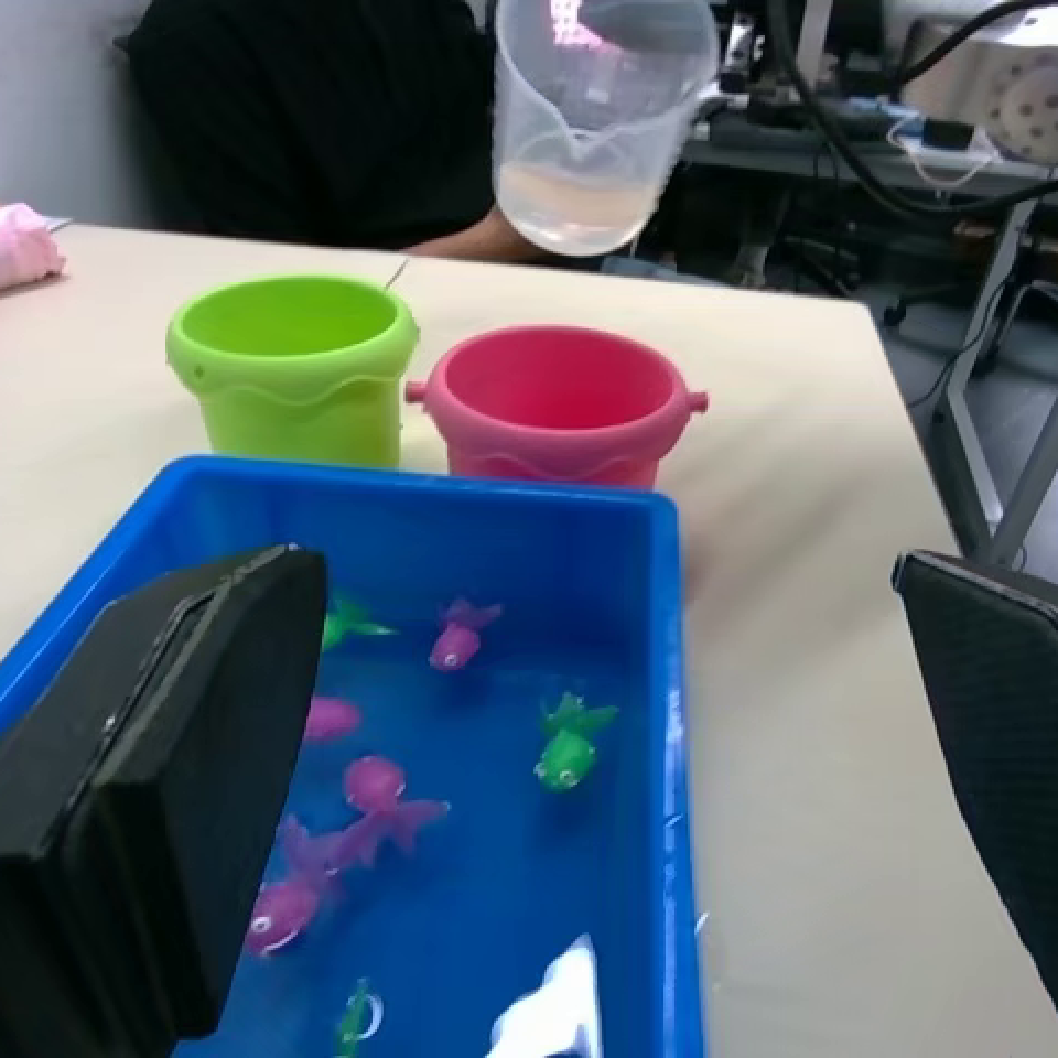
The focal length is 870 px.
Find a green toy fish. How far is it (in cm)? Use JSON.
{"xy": [567, 759], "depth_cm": 26.9}
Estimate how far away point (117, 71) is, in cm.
86.7
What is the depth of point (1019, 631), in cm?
7.5
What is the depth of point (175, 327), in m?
0.379
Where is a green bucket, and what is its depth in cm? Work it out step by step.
Position in the image: (292, 380)
Edge pixels: (167, 355), (400, 375)
Span in pixels = √((400 - 167)² + (375 - 355)²) = 234 px
True span ≈ 9.8 cm
Depth = focal length · true span / span in pixels = 870 · 9.8 / 234 = 36.4 cm
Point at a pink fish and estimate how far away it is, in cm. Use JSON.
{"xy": [463, 622], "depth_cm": 32.8}
